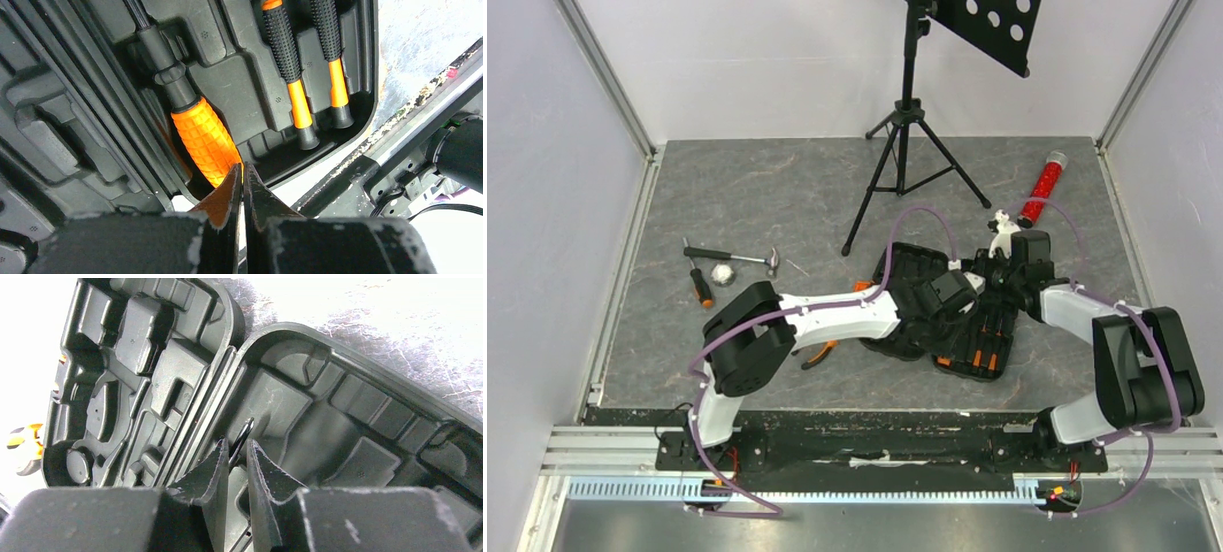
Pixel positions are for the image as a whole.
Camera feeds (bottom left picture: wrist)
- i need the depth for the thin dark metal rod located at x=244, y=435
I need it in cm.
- The depth is 15.4 centimeters.
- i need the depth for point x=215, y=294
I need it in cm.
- The depth is 15.8 centimeters.
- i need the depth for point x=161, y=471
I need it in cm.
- The depth is 18.1 centimeters.
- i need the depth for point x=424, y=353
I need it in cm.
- The depth is 12.6 centimeters.
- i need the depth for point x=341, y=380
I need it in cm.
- The depth is 13.6 centimeters.
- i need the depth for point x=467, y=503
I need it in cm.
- The depth is 11.2 centimeters.
